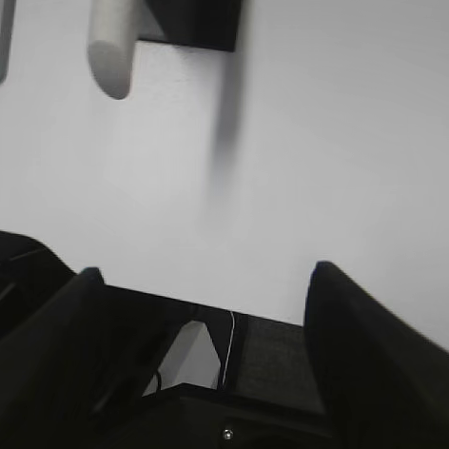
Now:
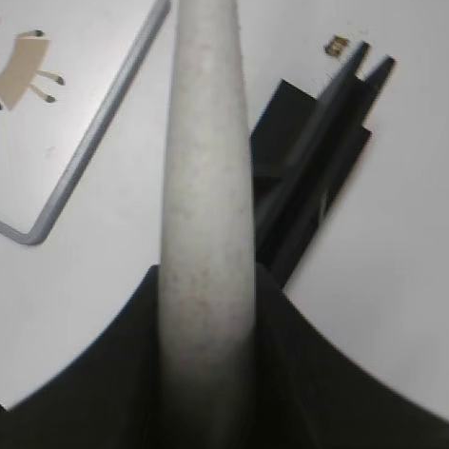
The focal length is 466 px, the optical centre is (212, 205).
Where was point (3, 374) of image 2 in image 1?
[20, 210]
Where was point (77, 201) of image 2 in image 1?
[23, 25]
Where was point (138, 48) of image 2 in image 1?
out of view
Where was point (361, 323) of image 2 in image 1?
[339, 20]
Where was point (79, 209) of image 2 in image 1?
[28, 32]
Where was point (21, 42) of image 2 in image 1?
out of view
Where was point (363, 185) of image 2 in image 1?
out of view
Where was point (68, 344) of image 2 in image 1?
[67, 160]
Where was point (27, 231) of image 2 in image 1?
out of view
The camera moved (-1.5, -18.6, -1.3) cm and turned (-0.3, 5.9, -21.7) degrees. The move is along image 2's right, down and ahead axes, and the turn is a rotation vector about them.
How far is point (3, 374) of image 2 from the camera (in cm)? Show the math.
Same point in image 1: (20, 210)
Lens distortion: small
Without the rotation = (20, 210) rotated by (0.3, -5.9, 21.7) degrees = (-25, 124)
Shift in y = 124 - 374 = -250 px
Pixels from centre = 124 - 205 = -81 px
Depth = (focal length * move down - pixels from centre * move ahead) / shift = (466 * (-18.6) - (-81) * (-1.3)) / (-250) = (-8667.6 - 105.3) / (-250) = -8772.9 / (-250) = 35.1 cm
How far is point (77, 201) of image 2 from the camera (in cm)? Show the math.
Same point in image 1: (23, 25)
Lens distortion: small
Without the rotation = (23, 25) rotated by (0.3, -5.9, 21.7) degrees = (51, -54)
Shift in y = -54 - 201 = -255 px
Pixels from centre = -54 - 205 = -259 px
Depth = (focal length * move down - pixels from centre * move ahead) / shift = (466 * (-18.6) - (-259) * (-1.3)) / (-255) = (-8667.6 - 336.7) / (-255) = -9004.3 / (-255) = 35.3 cm
